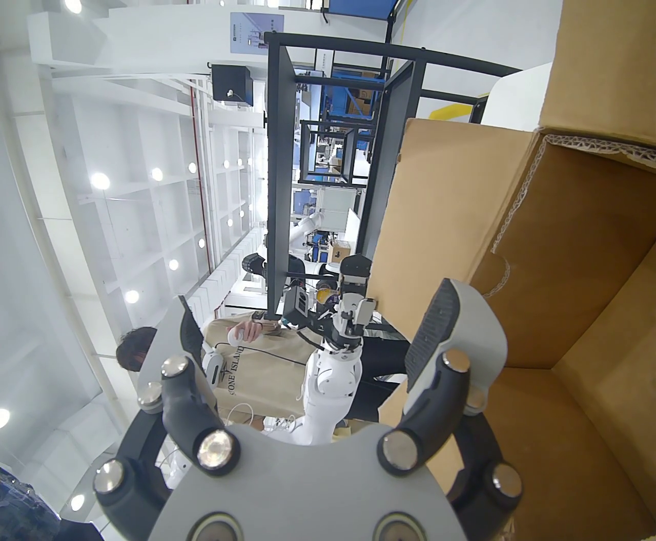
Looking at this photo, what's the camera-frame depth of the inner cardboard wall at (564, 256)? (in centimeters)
18.4

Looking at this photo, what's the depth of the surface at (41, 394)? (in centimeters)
288.4

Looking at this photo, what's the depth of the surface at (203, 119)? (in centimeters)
470.6

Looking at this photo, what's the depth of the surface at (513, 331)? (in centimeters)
23.4

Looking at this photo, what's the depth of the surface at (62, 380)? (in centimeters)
316.5

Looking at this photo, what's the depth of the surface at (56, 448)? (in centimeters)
281.4

